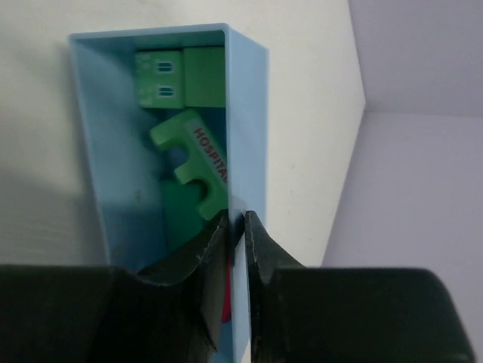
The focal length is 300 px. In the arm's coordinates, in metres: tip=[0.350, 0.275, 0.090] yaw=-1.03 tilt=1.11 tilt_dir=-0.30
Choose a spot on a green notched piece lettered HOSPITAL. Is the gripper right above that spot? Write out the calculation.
Green notched piece lettered HOSPITAL: at (198, 162)
Going straight down, the gripper lands at: (154, 196)
Error right in the picture ≈ 0.003 m
Error up in the picture ≈ 0.024 m
Picture right, in the arm's axes = (cos(yaw), sin(yaw)) = (cos(-1.03), sin(-1.03)) = (0.515, -0.857)
Picture up, in the arm's axes = (-sin(yaw), cos(yaw)) = (0.857, 0.515)
Move = error right × picture right + error up × picture up = 0.003 × (0.515, -0.857) + 0.024 × (0.857, 0.515) = (0.022, 0.010) m
New position = tip + move = (0.350, 0.275) + (0.022, 0.010) = (0.372, 0.285) m
Distance to move = √(0.022² + 0.010²) = 0.024 m
Lined up (within 0.02 m)? 0.024 ≥ 0.02, so no
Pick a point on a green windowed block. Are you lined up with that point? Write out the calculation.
Green windowed block: at (160, 77)
Going straight down, the gripper lands at: (154, 196)
Error right in the picture ≈ -0.005 m, after correcting for the viewing angle (in raw pixels, the point is right of the landing spot)
Error up in the picture ≈ 0.069 m
Picture right, in the arm's axes = (cos(yaw), sin(yaw)) = (cos(-1.03), sin(-1.03)) = (0.515, -0.857)
Picture up, in the arm's axes = (-sin(yaw), cos(yaw)) = (0.857, 0.515)
Move = error right × picture right + error up × picture up = -0.005 × (0.515, -0.857) + 0.069 × (0.857, 0.515) = (0.057, 0.040) m
New position = tip + move = (0.350, 0.275) + (0.057, 0.040) = (0.407, 0.315) m
Distance to move = √(0.057² + 0.040²) = 0.070 m
Lined up (within 0.02 m)? 0.070 ≥ 0.02, so no
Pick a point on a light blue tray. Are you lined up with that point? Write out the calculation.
Light blue tray: at (249, 113)
Going straight down, the gripper lands at: (154, 196)
Error right in the picture ≈ 0.006 m
Error up in the picture ≈ 0.050 m
Picture right, in the arm's axes = (cos(yaw), sin(yaw)) = (cos(-1.03), sin(-1.03)) = (0.515, -0.857)
Picture up, in the arm's axes = (-sin(yaw), cos(yaw)) = (0.857, 0.515)
Move = error right × picture right + error up × picture up = 0.006 × (0.515, -0.857) + 0.050 × (0.857, 0.515) = (0.046, 0.021) m
New position = tip + move = (0.350, 0.275) + (0.046, 0.021) = (0.396, 0.296) m
Distance to move = √(0.046² + 0.021²) = 0.051 m
Lined up (within 0.02 m)? 0.051 ≥ 0.02, so no
